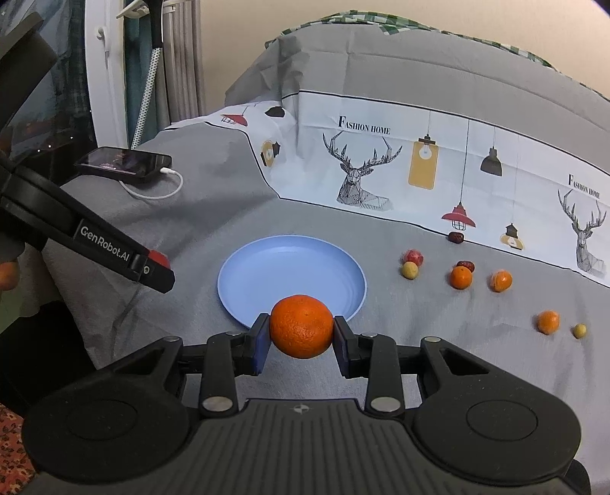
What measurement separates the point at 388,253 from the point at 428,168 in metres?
0.26

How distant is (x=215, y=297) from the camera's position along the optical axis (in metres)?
0.36

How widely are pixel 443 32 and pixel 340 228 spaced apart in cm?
61.3

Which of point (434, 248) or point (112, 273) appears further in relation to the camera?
point (434, 248)

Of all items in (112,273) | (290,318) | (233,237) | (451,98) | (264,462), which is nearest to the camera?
(264,462)

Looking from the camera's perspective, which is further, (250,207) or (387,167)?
(387,167)

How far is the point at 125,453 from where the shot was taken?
0.04 m

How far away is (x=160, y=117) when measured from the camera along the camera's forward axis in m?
0.80

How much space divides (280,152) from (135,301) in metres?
0.46

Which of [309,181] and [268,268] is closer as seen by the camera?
[268,268]

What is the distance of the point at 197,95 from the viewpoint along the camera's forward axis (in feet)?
3.05

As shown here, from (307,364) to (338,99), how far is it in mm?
600

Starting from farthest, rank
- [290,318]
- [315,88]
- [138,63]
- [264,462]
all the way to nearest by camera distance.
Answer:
[138,63], [315,88], [290,318], [264,462]

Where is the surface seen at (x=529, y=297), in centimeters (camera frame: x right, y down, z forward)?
(39.0, 7.3, 37.3)

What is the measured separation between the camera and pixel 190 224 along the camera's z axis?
41.3 centimetres

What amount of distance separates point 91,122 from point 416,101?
112.3 cm

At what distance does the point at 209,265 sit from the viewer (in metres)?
0.41

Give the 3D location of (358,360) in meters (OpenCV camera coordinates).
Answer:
(0.019, 0.037, 0.095)

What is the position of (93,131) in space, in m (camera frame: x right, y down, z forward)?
(-0.822, -0.484, 0.811)

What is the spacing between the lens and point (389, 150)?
61.1 cm

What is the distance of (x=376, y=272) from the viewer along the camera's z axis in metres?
0.43

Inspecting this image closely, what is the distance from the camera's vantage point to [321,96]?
623 mm

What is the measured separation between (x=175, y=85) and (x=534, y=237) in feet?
3.68
